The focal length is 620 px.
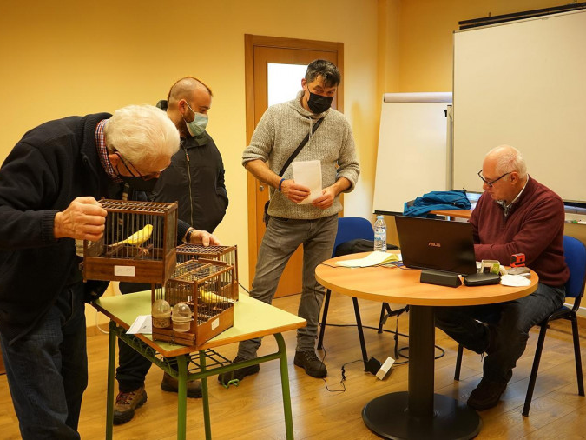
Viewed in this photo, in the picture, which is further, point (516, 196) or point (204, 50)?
point (204, 50)

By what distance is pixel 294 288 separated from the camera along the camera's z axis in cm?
546

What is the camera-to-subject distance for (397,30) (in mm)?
5853

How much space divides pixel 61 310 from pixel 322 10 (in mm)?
4144

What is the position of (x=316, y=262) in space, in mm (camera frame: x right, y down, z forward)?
(134, 241, 3579)

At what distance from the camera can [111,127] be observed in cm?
175

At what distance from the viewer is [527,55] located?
4.30 m

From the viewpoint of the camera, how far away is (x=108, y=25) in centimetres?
425

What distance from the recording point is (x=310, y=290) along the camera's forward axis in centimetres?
361

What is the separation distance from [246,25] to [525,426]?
3.48 m

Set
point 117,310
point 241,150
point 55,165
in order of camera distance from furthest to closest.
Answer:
point 241,150, point 117,310, point 55,165

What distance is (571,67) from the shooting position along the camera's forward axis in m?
4.07

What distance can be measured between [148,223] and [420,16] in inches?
177

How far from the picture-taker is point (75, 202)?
5.17ft

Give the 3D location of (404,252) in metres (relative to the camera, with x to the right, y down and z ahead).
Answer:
(0.51, 0.15, 2.82)

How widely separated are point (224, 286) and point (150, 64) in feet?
9.10

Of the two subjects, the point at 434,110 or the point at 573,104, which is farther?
the point at 434,110

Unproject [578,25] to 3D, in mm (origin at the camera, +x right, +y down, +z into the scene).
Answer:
(1832, -1245, 4017)

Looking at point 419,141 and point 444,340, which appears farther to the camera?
point 419,141

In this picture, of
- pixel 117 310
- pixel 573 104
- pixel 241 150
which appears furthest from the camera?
pixel 241 150

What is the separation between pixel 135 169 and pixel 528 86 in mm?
3349

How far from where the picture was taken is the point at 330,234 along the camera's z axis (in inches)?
141

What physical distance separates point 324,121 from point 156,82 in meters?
1.56
